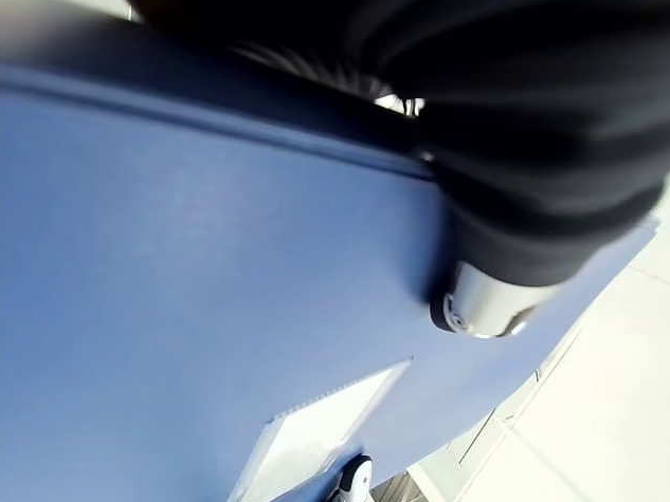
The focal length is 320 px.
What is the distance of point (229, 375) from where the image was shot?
0.250 feet

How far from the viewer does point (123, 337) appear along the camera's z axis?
0.062 m

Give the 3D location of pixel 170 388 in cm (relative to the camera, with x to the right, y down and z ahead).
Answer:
(-3.6, 3.0, 7.1)

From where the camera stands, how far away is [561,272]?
77mm

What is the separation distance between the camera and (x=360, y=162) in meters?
0.063

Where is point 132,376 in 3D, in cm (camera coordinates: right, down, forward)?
(-4.1, 2.6, 6.6)

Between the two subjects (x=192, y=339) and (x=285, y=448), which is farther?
(x=285, y=448)

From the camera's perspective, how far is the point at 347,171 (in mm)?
63

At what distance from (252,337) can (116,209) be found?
3.7 centimetres

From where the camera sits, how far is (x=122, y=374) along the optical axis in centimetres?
6.5

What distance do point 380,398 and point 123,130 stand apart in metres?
0.121

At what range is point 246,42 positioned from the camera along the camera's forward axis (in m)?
0.062

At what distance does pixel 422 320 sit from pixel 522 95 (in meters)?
0.075

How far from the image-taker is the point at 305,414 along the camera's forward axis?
0.100 metres

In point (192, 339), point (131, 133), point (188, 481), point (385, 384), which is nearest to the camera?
point (131, 133)

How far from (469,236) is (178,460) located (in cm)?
9.7

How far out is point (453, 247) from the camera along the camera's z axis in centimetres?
9.1

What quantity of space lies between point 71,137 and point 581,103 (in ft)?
0.242

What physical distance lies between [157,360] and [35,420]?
0.025 metres

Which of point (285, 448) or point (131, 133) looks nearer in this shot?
point (131, 133)

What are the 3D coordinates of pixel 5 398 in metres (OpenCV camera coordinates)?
(-0.059, 0.027, 0.058)

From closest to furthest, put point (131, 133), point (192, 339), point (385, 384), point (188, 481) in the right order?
point (131, 133), point (192, 339), point (188, 481), point (385, 384)

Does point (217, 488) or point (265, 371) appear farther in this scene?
point (217, 488)
